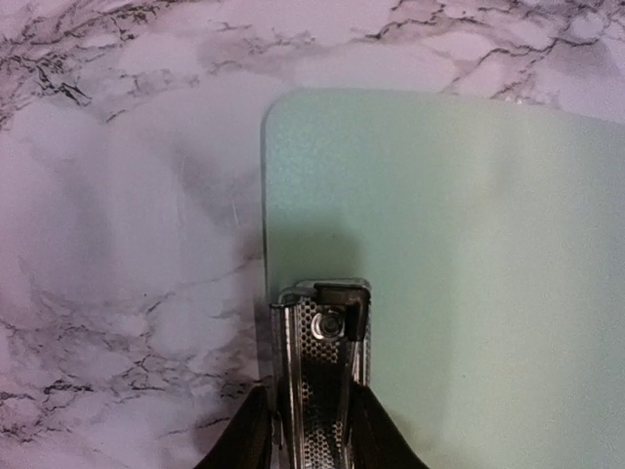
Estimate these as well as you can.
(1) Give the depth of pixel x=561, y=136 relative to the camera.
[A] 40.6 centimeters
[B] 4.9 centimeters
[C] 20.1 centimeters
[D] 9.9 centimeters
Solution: D
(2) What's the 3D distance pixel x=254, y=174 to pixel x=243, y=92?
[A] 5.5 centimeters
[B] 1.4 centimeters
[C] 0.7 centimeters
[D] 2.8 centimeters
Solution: D
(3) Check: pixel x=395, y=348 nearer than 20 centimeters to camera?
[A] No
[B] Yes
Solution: B
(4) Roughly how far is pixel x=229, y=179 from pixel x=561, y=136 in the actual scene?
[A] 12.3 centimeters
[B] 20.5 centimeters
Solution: A
